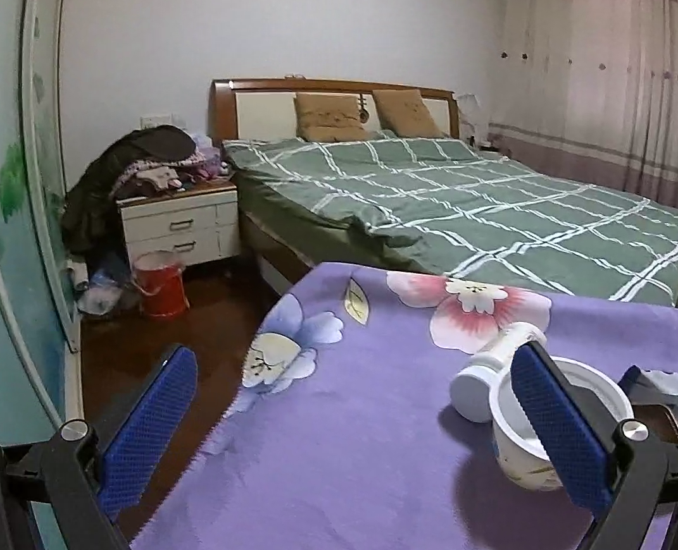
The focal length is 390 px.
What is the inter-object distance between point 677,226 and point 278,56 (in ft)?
7.73

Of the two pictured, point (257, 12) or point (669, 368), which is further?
point (257, 12)

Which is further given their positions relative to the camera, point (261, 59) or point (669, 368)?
point (261, 59)

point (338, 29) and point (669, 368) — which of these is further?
point (338, 29)

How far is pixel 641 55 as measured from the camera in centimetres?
188.6

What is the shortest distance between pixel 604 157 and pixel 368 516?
3191 millimetres

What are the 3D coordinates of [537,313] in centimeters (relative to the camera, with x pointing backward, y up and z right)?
(-34.7, -4.1, 19.4)

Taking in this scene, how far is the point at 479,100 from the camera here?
3.03m

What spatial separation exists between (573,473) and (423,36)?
3.10m

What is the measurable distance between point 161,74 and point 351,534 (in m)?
2.21

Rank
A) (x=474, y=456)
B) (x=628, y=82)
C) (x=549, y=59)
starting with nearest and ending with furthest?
(x=474, y=456)
(x=628, y=82)
(x=549, y=59)

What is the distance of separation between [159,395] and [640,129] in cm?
323.1

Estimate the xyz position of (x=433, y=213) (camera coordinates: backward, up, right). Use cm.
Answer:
(-127.1, 20.5, 31.8)

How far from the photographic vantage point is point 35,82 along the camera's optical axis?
992mm

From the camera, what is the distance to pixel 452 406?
0.858ft

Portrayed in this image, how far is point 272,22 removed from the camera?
6.354 ft

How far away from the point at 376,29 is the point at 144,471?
2.83m

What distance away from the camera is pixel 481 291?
369 millimetres

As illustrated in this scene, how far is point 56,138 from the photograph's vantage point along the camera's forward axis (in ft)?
4.84

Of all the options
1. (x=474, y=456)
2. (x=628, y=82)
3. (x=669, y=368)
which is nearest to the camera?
(x=474, y=456)

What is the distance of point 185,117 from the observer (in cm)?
192.2

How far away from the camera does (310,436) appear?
0.771 ft

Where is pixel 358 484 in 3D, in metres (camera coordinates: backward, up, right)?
(-0.203, -0.122, 0.011)
